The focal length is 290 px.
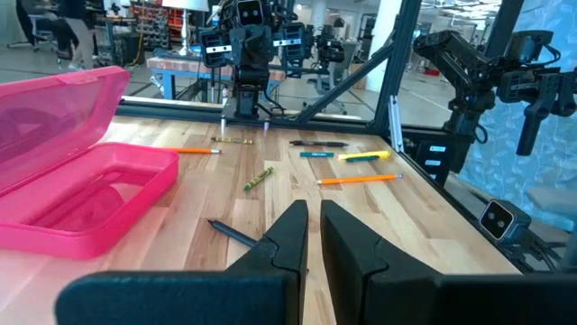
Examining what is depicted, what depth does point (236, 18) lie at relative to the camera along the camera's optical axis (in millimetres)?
529

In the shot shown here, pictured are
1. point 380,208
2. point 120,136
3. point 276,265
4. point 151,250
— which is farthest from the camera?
point 120,136

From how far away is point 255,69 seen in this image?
0.687 metres

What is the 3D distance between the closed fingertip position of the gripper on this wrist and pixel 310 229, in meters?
0.291

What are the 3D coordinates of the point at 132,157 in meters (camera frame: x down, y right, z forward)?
(-0.012, -0.249, 0.460)

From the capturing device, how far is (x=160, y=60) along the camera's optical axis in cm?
165.0

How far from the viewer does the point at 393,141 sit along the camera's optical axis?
73.1cm

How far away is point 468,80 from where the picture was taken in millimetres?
711

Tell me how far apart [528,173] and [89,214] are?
1819mm

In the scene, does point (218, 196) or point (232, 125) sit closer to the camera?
point (218, 196)

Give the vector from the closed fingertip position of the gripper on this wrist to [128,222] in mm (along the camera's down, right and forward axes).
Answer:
(48, -200, 231)

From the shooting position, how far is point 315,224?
0.404 m

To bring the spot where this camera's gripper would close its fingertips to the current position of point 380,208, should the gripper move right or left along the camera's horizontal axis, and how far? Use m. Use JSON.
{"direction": "right", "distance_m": 0.133}

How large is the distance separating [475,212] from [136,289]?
1.923 ft

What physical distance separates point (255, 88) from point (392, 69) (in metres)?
0.341

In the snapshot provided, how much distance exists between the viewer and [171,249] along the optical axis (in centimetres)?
33.1

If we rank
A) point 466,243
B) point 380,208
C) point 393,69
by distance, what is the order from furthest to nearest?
point 393,69, point 380,208, point 466,243

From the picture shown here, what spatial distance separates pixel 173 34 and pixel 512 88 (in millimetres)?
4771

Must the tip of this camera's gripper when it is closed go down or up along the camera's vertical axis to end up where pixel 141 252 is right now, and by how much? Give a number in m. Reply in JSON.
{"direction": "down", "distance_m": 0.077}

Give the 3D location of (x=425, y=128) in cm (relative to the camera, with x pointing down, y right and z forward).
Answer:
(-10.5, 39.1, 84.4)

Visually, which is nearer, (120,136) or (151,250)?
(151,250)

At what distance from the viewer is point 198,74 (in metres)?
1.645

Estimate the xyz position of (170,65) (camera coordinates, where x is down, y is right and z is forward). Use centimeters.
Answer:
(-56.8, -68.3, 165.8)

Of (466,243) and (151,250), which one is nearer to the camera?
(151,250)

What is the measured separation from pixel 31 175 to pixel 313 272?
36.3 centimetres

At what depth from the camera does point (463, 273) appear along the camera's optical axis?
13.70 inches

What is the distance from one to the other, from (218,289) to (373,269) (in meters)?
0.038
